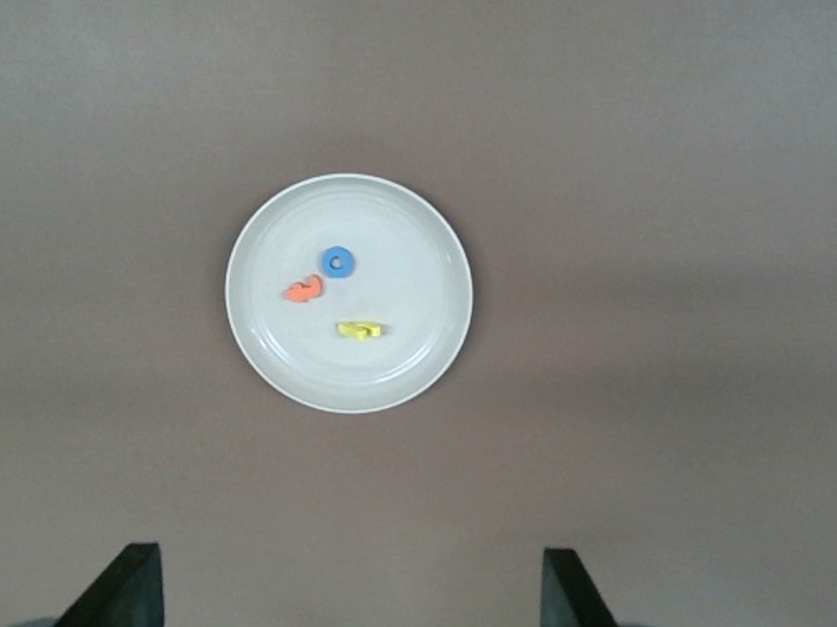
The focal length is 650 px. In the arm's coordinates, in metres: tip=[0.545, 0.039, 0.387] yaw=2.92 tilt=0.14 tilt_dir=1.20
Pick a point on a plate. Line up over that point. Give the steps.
Plate: at (347, 275)
Going straight down, the gripper lands at: (393, 279)
Offset right in the picture ~ -0.038 m
Offset up in the picture ~ 0.005 m
Picture right, in the arm's axes = (cos(yaw), sin(yaw)) = (cos(2.92), sin(2.92)) = (-0.976, 0.220)
Picture up, in the arm's axes = (-sin(yaw), cos(yaw)) = (-0.220, -0.976)
Move = offset right * picture right + offset up * picture up = -0.038 * (-0.976, 0.220) + 0.005 * (-0.220, -0.976) = (0.036, -0.013) m
Target = tip + move = (0.545, 0.039) + (0.036, -0.013) = (0.581, 0.026) m
Distance to move = sqrt(0.036**2 + (-0.013)**2) = 0.038 m
Lined up before moving (within 0.02 m)? 0.038 >= 0.02, so no
